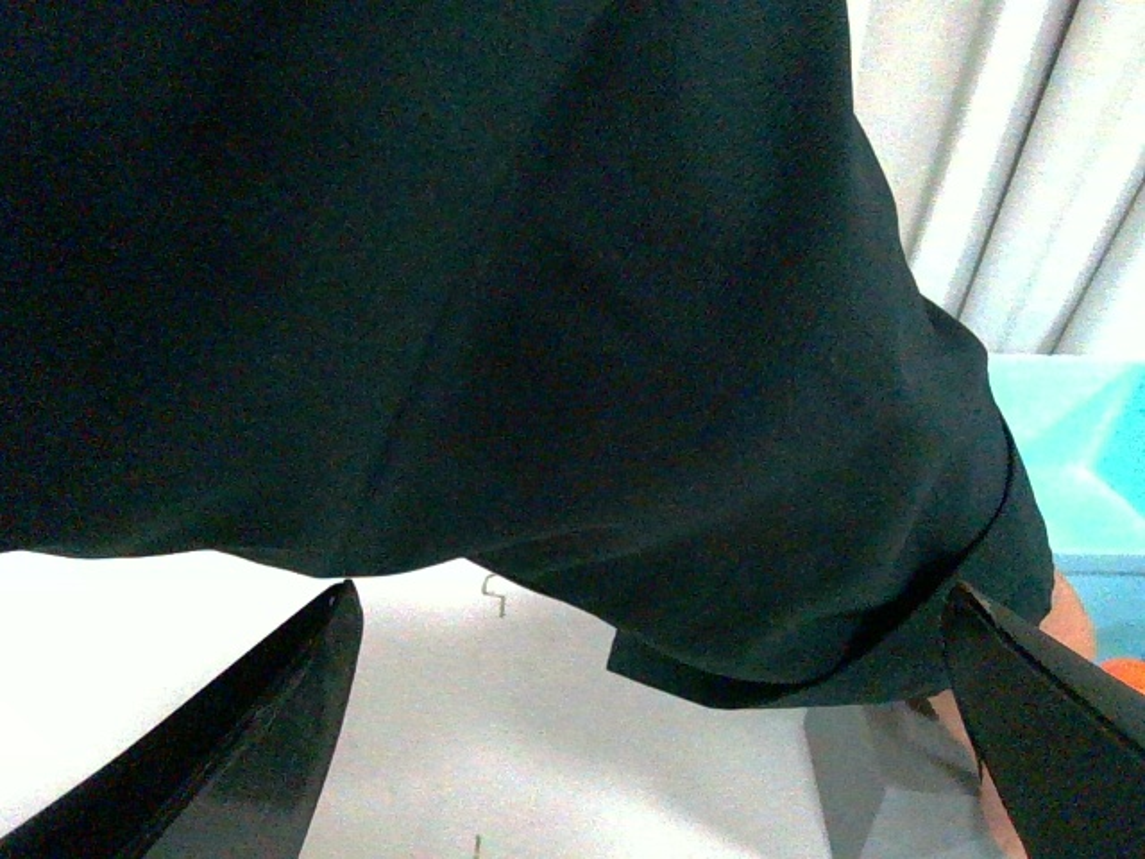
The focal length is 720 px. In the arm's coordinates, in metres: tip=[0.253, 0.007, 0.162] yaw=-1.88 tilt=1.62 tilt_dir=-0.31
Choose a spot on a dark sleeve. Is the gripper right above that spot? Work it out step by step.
Dark sleeve: pixel (501, 271)
Going straight down, the gripper lands at: (634, 590)
Error right in the picture ≈ -0.019 m
Error up in the picture ≈ 0.003 m
Picture right, in the arm's axes = (cos(yaw), sin(yaw)) = (cos(-1.88), sin(-1.88)) = (-0.304, -0.953)
Picture up, in the arm's axes = (-sin(yaw), cos(yaw)) = (0.953, -0.304)
Move = error right × picture right + error up × picture up = -0.019 × (-0.304, -0.953) + 0.003 × (0.953, -0.304) = (0.009, 0.017) m
Target = tip + move = (0.253, 0.007) + (0.009, 0.017) = (0.262, 0.024) m
Distance to move = √(0.009² + 0.017²) = 0.019 m
Lined up (within 0.02 m)? 0.019 < 0.02, so yes
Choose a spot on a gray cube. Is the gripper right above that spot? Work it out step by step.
Gray cube: pixel (877, 788)
Going straight down, the gripper lands at: (634, 590)
Error right in the picture ≈ 0.119 m
Error up in the picture ≈ 0.106 m, ignoring height (the point only appears below the landing spot because of the viewpoint)
Picture right, in the arm's axes = (cos(yaw), sin(yaw)) = (cos(-1.88), sin(-1.88)) = (-0.304, -0.953)
Picture up, in the arm's axes = (-sin(yaw), cos(yaw)) = (0.953, -0.304)
Move = error right × picture right + error up × picture up = 0.119 × (-0.304, -0.953) + 0.106 × (0.953, -0.304) = (0.065, -0.146) m
Target = tip + move = (0.253, 0.007) + (0.065, -0.146) = (0.318, -0.139) m
Distance to move = √(0.065² + (-0.146)²) = 0.160 m
Lined up (within 0.02 m)? 0.160 ≥ 0.02, so no
